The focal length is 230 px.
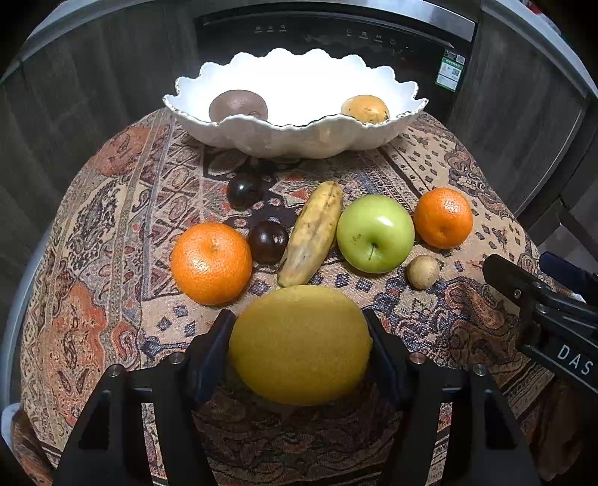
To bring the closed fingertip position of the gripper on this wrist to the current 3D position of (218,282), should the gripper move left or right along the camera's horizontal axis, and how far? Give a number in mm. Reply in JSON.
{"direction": "left", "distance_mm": 40}

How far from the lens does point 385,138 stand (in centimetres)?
16.4

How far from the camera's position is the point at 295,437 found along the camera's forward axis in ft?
0.309

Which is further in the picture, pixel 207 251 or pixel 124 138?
pixel 124 138

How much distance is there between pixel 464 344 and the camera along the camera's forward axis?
118 mm

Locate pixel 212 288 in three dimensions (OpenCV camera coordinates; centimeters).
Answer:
(-4.3, 1.8, 11.3)

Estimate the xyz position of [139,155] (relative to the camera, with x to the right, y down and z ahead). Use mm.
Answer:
(-200, -126, 224)

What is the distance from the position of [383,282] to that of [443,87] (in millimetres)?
439

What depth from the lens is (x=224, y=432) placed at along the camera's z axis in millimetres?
94

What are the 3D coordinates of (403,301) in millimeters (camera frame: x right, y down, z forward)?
(70, 31, 137)

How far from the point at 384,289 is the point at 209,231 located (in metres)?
0.113

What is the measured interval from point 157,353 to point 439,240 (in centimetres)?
20.4

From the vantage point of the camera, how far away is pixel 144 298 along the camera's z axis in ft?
0.437

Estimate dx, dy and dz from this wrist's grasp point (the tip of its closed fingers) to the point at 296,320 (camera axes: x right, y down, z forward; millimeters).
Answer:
(0, -11, -49)

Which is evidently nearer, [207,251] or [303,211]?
[207,251]

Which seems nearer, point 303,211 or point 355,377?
point 355,377

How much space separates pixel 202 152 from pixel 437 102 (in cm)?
44.8

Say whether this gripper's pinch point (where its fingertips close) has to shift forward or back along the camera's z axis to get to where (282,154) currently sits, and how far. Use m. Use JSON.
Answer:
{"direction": "forward", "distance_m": 0.044}

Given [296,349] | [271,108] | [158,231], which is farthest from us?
[271,108]

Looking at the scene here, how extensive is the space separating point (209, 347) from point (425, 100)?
0.256 metres

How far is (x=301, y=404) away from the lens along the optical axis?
78mm

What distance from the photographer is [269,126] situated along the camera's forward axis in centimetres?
13.3

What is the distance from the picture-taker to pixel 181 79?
194mm

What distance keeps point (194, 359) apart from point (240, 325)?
0.97 inches

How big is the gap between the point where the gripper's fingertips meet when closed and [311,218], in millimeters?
57

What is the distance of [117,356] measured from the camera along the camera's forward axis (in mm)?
110

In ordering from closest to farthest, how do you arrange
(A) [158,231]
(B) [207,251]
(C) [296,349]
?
(C) [296,349] < (B) [207,251] < (A) [158,231]
